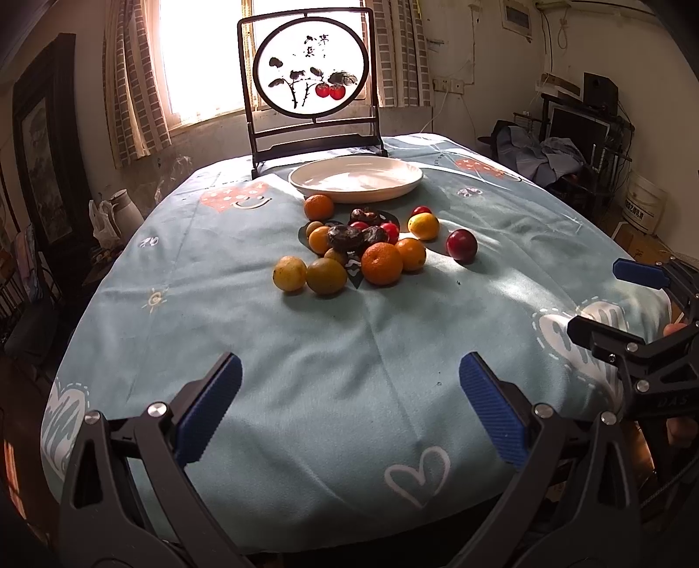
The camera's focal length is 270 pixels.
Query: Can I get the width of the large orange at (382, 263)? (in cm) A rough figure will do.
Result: Close to 4cm.
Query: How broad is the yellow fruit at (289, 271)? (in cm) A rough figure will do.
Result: About 4cm across.
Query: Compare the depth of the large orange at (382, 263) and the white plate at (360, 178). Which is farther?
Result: The white plate is further away.
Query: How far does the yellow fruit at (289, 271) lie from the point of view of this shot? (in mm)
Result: It's 273mm away.
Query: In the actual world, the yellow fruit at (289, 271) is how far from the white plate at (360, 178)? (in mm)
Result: About 341mm.
